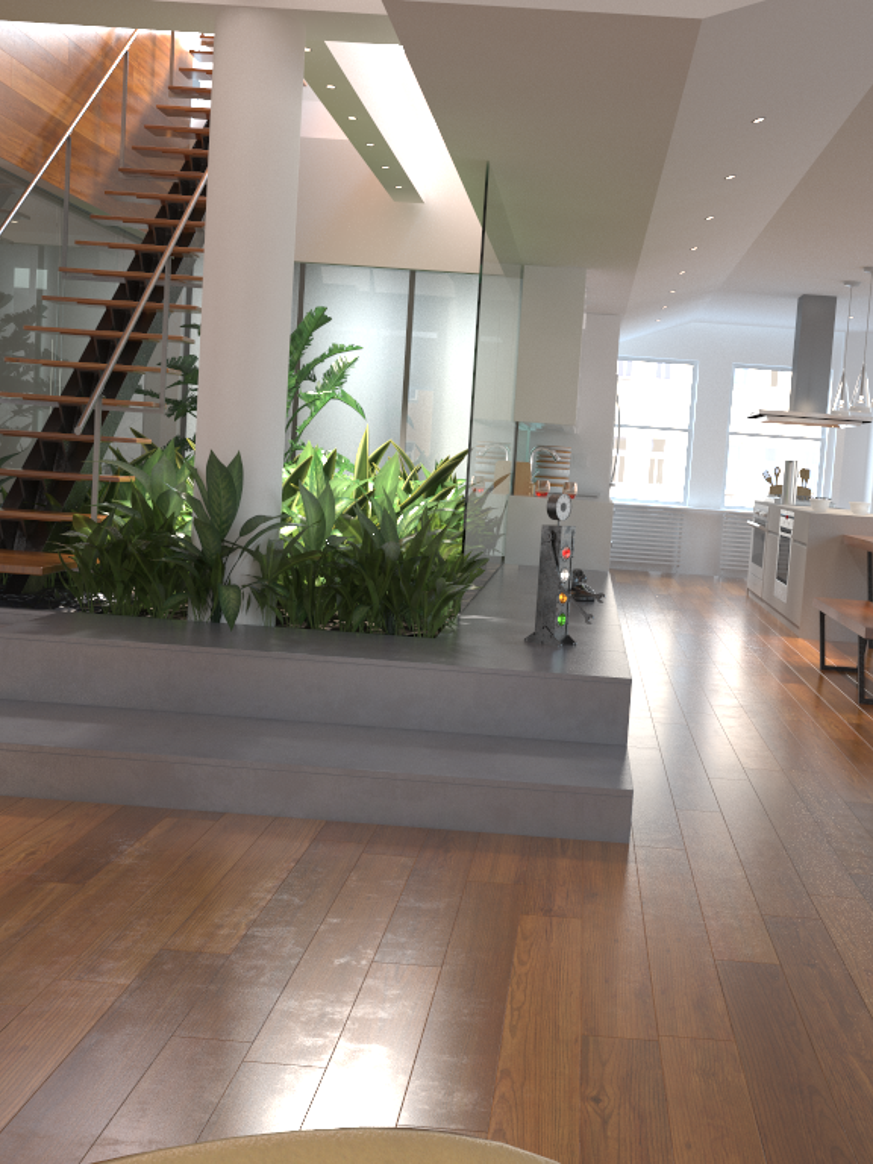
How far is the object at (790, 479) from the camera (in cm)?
1068.1
